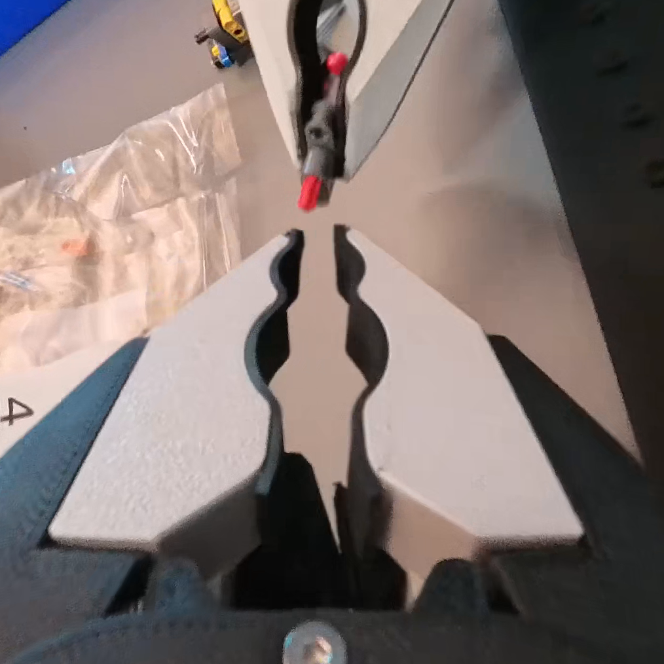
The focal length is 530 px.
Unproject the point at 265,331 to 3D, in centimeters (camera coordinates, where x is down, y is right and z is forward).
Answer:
(-0.1, -1.2, 10.0)

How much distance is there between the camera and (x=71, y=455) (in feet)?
0.243

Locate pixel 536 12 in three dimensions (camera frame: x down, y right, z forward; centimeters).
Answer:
(-11.7, 7.5, 18.5)

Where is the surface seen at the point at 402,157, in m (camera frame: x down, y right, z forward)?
(-0.076, 0.031, 0.222)

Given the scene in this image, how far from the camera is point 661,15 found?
0.163 metres

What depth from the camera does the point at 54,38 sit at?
0.393 meters

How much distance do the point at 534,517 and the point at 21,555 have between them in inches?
2.41

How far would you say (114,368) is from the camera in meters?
0.088

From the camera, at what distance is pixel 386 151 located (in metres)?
0.227

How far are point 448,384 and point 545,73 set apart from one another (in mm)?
149

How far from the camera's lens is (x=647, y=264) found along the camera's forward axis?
5.98 inches

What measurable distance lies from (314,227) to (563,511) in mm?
186

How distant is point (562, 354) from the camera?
178 millimetres

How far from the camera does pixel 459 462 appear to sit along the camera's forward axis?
7.4 centimetres

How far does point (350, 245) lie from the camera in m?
0.121
